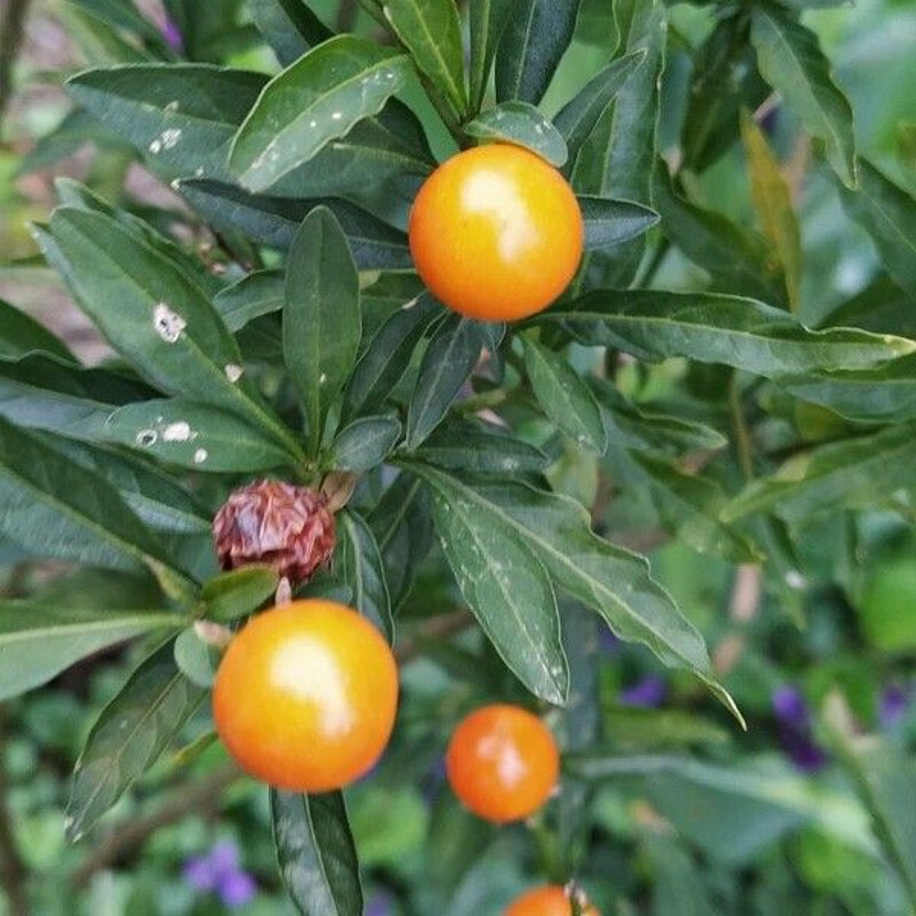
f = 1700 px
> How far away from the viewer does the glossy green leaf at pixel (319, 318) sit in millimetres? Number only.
144
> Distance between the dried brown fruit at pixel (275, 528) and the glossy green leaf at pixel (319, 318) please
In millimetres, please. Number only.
18
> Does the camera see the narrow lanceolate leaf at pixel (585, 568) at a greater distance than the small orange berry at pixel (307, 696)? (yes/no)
yes
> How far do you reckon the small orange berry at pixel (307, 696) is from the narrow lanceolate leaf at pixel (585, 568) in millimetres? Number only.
34
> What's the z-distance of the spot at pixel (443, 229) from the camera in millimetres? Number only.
136
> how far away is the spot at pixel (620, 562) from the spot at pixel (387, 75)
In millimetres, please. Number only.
46
